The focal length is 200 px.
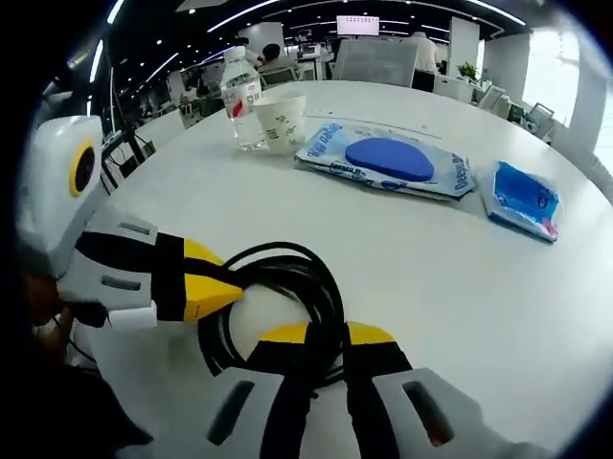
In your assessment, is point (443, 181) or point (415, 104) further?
point (415, 104)

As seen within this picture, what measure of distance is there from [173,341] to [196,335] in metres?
0.028

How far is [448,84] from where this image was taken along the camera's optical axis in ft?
5.549

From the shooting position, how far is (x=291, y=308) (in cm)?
13.7

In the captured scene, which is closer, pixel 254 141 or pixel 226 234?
pixel 226 234

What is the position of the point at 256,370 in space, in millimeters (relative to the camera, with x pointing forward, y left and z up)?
(63, 26, -54)

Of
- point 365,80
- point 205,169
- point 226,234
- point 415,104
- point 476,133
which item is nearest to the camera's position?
point 226,234

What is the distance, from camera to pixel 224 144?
0.346 meters

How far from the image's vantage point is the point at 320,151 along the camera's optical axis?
0.248 meters

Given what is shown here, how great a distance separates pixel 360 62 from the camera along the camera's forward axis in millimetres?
767

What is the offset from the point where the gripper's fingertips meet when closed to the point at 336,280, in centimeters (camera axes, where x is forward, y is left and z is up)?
(2.2, 0.1, 2.0)

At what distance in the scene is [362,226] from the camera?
182mm

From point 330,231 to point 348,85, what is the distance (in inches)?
31.09

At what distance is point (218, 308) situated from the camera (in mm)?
124

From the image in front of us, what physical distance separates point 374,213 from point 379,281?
71 millimetres

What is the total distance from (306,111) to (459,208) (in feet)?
1.329

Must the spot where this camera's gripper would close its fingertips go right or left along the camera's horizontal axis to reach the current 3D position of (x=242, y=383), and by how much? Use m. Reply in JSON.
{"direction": "left", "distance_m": 0.040}

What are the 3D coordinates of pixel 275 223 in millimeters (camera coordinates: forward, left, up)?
(193, 46, 10)

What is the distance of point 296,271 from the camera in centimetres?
14.6

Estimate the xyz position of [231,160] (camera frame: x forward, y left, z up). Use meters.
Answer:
(0.294, 0.150, 0.121)

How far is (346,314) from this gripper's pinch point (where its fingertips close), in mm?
6

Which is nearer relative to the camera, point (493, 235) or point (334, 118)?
point (493, 235)

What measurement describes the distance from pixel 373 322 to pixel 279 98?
31.2 centimetres

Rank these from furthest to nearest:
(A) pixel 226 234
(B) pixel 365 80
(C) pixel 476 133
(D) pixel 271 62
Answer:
1. (D) pixel 271 62
2. (B) pixel 365 80
3. (C) pixel 476 133
4. (A) pixel 226 234

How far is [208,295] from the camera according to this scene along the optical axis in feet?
0.372

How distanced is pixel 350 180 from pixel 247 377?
213 mm

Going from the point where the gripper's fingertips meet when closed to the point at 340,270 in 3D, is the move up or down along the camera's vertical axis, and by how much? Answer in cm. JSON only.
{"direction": "up", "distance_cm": 2.7}
